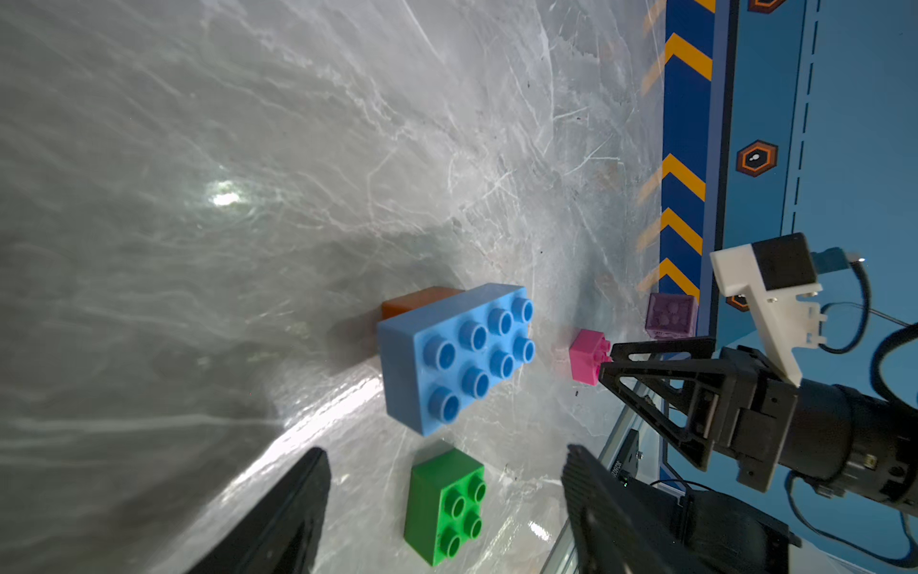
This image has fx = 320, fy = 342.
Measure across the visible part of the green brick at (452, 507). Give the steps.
True size ≈ 3.6 cm
Edge pixels: (408, 503), (480, 511)
Size in the image = sqrt((480 - 408)^2 + (511 - 503)^2) = 72 px
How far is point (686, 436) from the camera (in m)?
0.214
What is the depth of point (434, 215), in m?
0.148
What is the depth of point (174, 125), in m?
0.080
